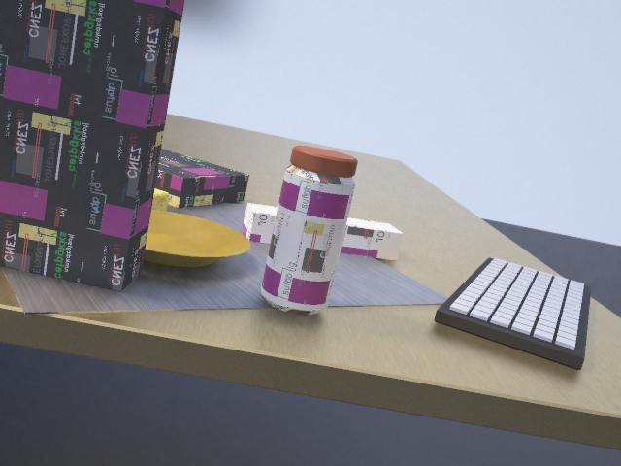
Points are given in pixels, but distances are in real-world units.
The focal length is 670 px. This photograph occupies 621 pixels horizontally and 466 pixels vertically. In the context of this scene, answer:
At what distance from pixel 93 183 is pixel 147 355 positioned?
13.8 cm

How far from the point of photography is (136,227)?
0.531 metres

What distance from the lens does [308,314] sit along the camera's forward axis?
1.866 ft

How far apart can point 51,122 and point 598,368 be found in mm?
501

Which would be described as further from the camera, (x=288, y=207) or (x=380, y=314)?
(x=380, y=314)

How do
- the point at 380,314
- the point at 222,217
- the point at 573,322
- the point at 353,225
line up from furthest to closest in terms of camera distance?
the point at 222,217 → the point at 353,225 → the point at 573,322 → the point at 380,314

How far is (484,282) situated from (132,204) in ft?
1.350

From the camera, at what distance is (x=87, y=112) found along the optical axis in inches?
19.56

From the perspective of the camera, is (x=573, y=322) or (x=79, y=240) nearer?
(x=79, y=240)

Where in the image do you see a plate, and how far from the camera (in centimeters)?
[190, 240], 70.2 centimeters

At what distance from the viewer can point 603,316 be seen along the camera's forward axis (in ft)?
2.564

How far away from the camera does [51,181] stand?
50.9cm

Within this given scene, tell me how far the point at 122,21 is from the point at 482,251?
66.8 cm

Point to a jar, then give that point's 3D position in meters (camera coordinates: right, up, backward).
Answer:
[309,229], at (-0.001, 0.003, -0.543)

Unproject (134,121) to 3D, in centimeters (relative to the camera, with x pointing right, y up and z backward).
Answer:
(-13.1, 8.3, -49.7)

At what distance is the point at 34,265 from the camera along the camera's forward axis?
52.5 cm

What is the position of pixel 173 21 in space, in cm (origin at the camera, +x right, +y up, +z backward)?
(-10.5, 16.1, -50.9)

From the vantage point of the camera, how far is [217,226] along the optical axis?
2.367 ft

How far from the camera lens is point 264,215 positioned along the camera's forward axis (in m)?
0.760

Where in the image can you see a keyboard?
(522, 311)
